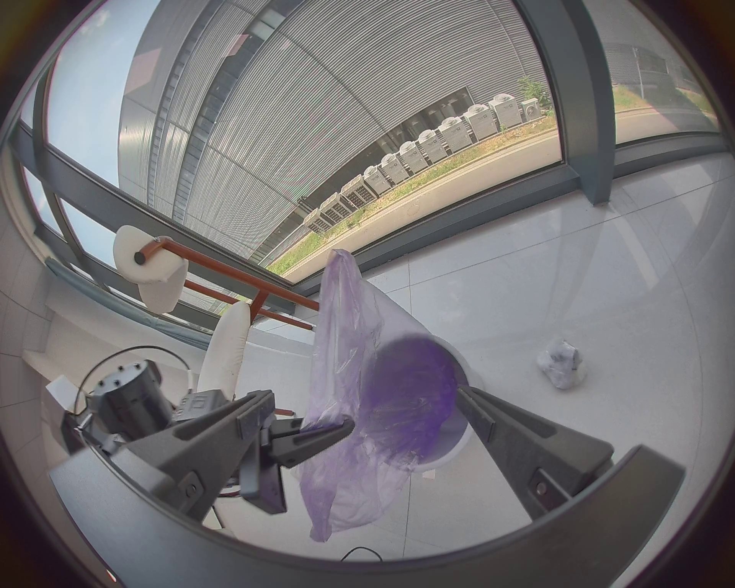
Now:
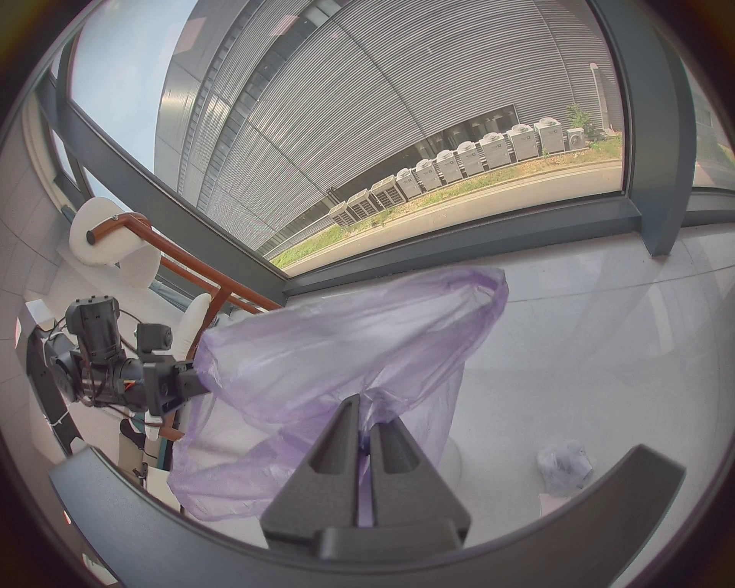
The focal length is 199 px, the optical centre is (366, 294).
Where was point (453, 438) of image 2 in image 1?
[472, 368]
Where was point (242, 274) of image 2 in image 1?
[251, 288]
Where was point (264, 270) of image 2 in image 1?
[269, 281]
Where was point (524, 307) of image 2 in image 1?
[499, 262]
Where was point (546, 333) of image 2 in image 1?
[519, 276]
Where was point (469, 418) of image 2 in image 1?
[478, 349]
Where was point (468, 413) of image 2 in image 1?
[477, 346]
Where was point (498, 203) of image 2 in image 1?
[466, 190]
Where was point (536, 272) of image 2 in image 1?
[503, 236]
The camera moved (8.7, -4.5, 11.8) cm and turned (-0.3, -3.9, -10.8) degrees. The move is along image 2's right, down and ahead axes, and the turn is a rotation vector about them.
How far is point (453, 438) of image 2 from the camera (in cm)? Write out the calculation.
Match in image 1: (472, 368)
Lens distortion: too large to triangulate
Depth by eye ≈ 31.2 cm
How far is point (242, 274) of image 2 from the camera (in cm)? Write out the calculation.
Match in image 1: (251, 288)
Lens distortion: too large to triangulate
Depth by eye ≈ 91.2 cm
